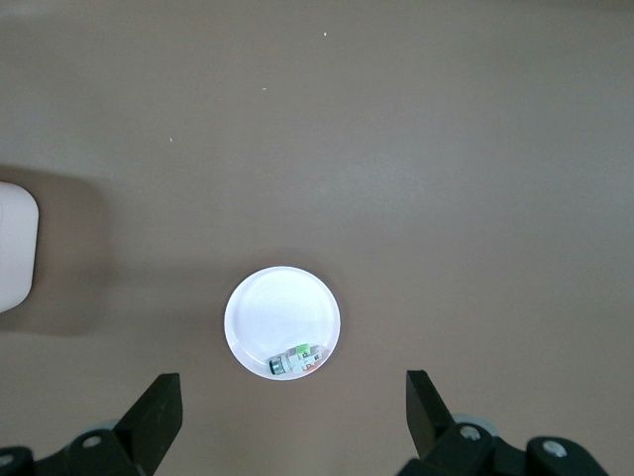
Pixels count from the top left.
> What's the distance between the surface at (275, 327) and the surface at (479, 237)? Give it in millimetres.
roughly 367 millimetres
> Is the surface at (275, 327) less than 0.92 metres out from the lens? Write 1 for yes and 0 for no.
1
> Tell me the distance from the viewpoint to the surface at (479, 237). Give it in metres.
Depth: 0.631 metres.
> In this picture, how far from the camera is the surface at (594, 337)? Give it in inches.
Roughly 25.6 inches from the viewpoint.
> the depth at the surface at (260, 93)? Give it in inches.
Its depth is about 23.8 inches.
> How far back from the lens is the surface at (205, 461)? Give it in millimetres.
That's 640 millimetres.
